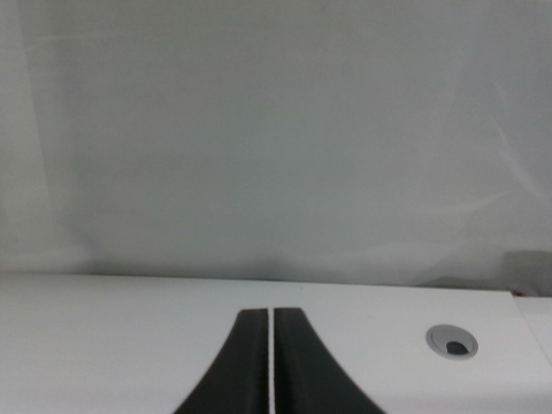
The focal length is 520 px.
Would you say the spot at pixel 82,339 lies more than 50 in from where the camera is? Nope
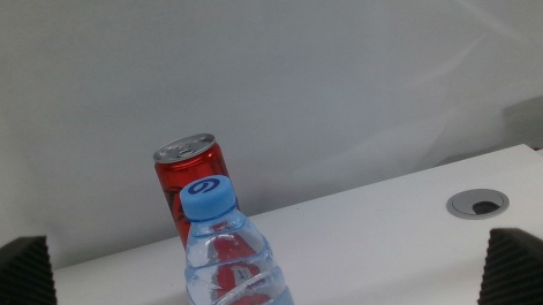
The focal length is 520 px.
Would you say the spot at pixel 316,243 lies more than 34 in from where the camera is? Nope
